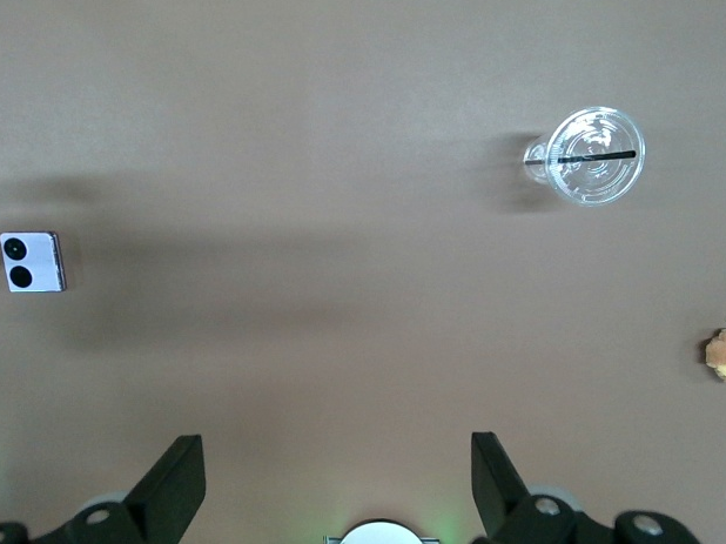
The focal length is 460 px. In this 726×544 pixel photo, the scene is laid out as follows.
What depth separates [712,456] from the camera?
0.662 meters

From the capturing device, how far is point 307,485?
708 mm

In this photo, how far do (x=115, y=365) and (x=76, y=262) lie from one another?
0.162 metres

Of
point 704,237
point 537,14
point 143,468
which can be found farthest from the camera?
point 143,468

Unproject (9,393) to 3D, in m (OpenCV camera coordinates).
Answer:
(-0.543, 0.186, 0.697)

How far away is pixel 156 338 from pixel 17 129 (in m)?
0.335

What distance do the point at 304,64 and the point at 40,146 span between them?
0.375 meters

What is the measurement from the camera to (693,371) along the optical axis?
2.082 ft

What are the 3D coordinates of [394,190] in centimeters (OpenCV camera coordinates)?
(4.1, -10.7, 60.2)

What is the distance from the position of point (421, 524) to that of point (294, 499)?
205 mm

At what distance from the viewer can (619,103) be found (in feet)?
1.849

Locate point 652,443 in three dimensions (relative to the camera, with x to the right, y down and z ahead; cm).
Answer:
(43.1, 25.5, 66.3)

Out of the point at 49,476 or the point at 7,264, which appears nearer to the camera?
the point at 7,264

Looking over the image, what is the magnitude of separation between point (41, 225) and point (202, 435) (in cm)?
38.2

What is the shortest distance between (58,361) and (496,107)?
0.723m

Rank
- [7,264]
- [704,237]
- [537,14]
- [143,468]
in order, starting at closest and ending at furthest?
1. [537,14]
2. [704,237]
3. [7,264]
4. [143,468]

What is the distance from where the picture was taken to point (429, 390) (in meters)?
0.662

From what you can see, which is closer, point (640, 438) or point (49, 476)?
point (640, 438)

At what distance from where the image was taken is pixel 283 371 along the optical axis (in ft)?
2.188

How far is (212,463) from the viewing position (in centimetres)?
70.8

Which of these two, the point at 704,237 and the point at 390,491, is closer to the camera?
the point at 704,237

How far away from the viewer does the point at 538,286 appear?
62.0cm

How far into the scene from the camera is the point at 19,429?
71.1 centimetres
